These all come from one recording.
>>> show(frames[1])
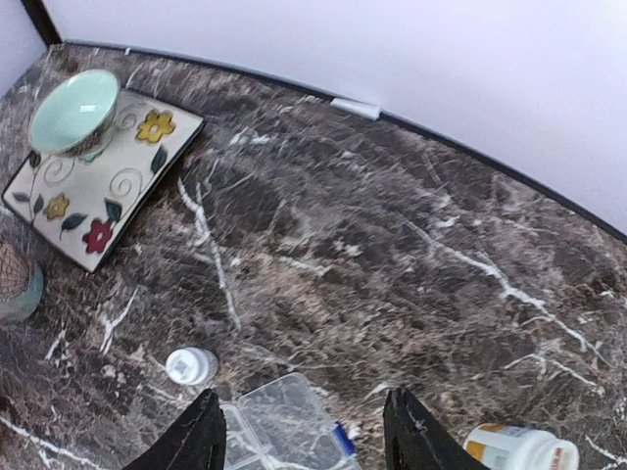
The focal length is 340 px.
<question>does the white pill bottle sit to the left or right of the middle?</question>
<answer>Right</answer>
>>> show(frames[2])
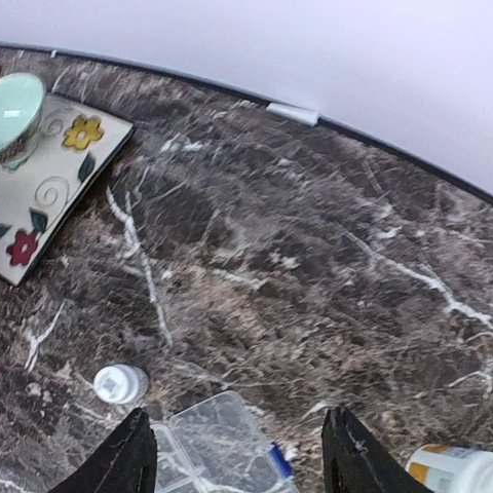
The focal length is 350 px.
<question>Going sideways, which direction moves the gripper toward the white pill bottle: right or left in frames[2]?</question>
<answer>Right</answer>
